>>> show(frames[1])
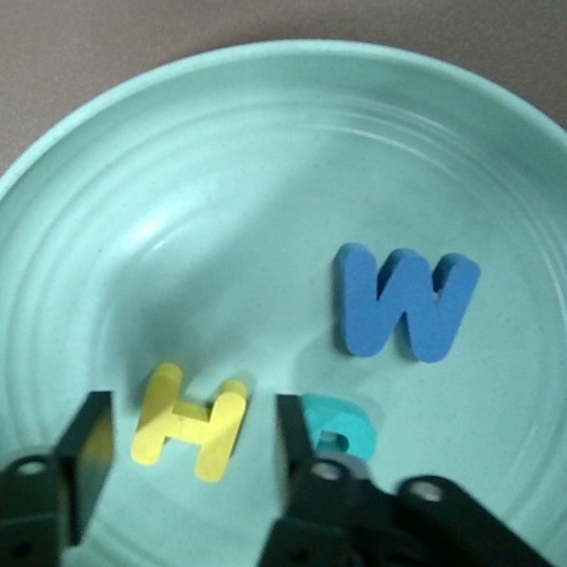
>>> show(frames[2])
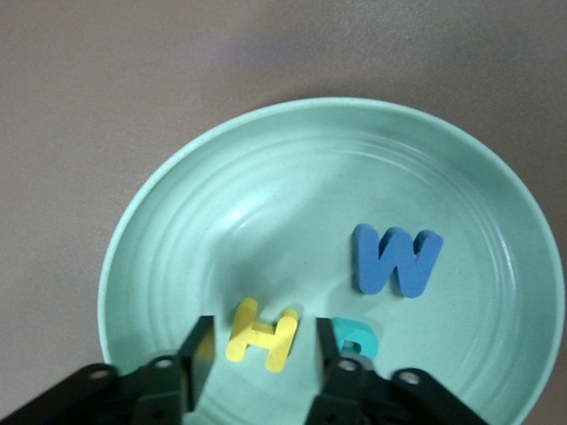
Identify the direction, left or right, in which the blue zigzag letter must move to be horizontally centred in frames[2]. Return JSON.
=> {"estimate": "left"}
